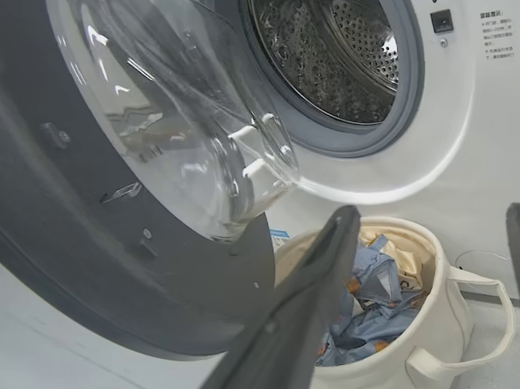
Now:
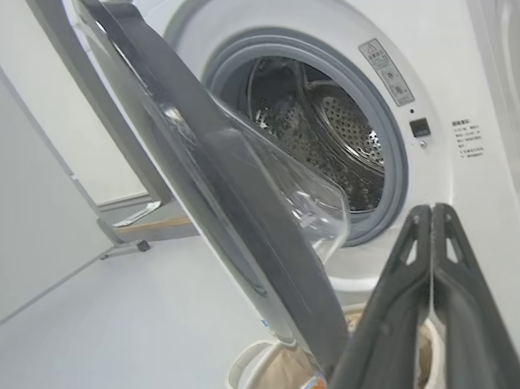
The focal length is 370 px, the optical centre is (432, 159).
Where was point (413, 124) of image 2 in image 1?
[434, 17]
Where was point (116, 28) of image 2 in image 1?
out of view
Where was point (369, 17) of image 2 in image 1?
out of view
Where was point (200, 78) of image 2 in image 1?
out of view
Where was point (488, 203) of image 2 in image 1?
[511, 114]
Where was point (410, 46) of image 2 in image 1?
out of view
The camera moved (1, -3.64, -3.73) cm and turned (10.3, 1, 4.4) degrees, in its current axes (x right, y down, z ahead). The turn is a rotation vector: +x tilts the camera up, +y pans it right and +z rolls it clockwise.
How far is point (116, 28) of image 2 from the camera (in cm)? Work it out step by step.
Match in image 1: out of view, so can't triangulate
Depth by eye ≈ 22.0 cm
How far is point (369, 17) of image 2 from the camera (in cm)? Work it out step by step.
Match in image 1: out of view, so can't triangulate
Depth by eye ≈ 39.9 cm
